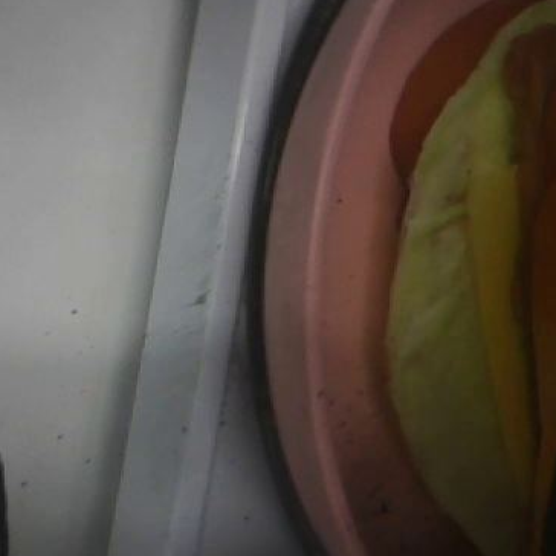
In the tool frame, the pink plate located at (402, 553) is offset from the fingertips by 3 cm right, 6 cm down and 6 cm forward.
